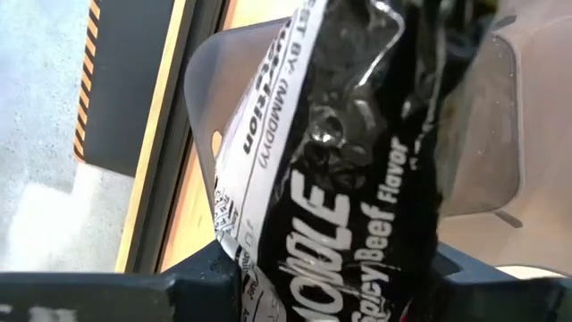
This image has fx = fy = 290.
The separation between the fingertips and the packet measures 0.052 metres.
